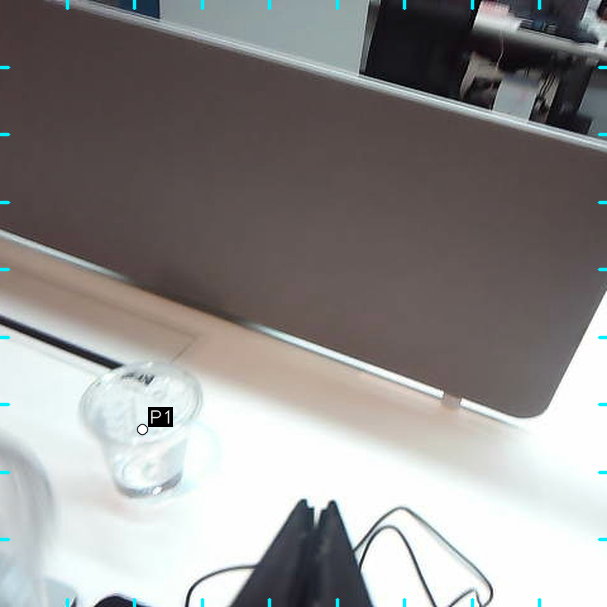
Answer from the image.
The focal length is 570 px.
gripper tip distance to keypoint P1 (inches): 16.3
